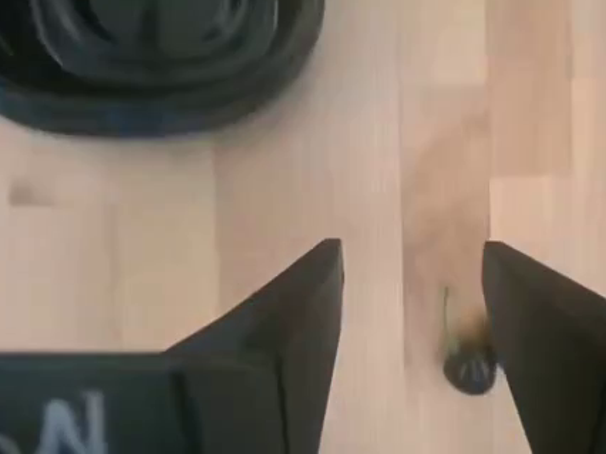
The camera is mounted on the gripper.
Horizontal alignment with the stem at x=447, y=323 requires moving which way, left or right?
right

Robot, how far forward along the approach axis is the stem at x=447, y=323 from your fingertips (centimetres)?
10.9 cm

